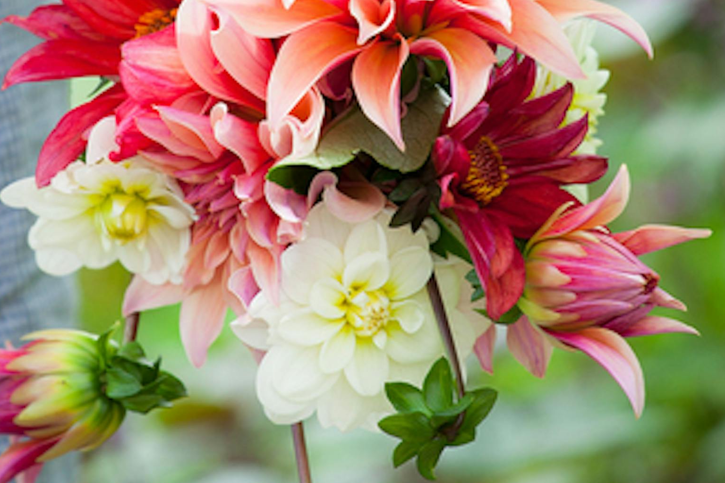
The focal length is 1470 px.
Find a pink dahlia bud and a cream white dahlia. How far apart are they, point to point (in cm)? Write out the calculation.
Pink dahlia bud: at (594, 288), depth: about 41.5 cm
Cream white dahlia: at (346, 320), depth: about 42.7 cm
Offset in the image plane: about 7.1 cm
Depth offset = 42.7 - 41.5 = 1.2 cm
Straight-line distance = sqrt(offset in the image plane^2 + depth offset^2) = sqrt(7.1^2 + 1.2^2) = 7.2 cm
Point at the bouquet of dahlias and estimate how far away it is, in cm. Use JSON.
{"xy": [317, 123], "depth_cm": 40.1}
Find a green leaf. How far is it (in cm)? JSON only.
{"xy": [376, 139], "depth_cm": 41.8}
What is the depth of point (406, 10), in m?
0.416
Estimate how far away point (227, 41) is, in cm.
41.2
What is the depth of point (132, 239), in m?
0.446
